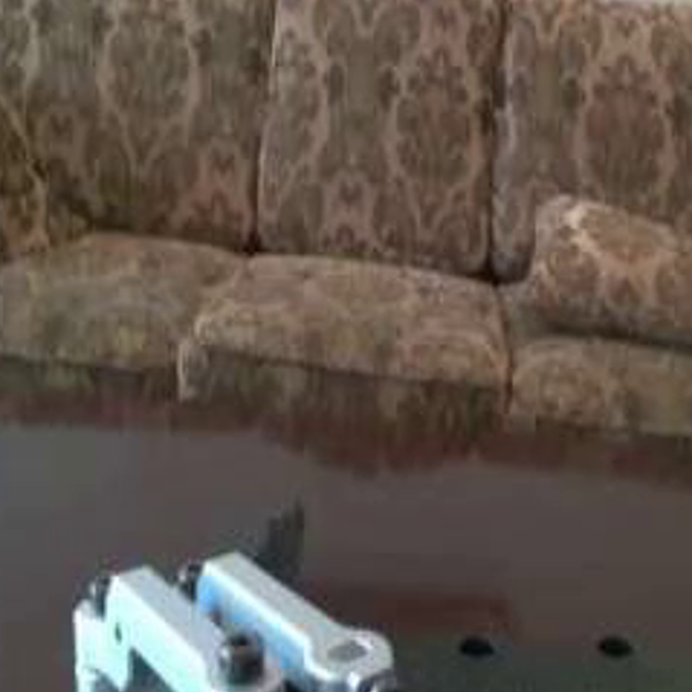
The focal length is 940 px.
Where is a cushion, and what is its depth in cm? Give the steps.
Position in the image: (392, 15)
Endpoints: (274, 86), (490, 100)
Apparent size = √((490 − 274)² + (100 − 86)²) = 216 px
Physical size ≈ 50.7 cm
Distance = focal length × physical size / apparent size = 940 × 50.7 / 216 = 220.6 cm
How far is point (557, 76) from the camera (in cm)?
220.3
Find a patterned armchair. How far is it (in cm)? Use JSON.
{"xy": [302, 154], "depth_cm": 218.0}
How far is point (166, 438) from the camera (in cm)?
114.3
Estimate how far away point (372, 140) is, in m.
2.180
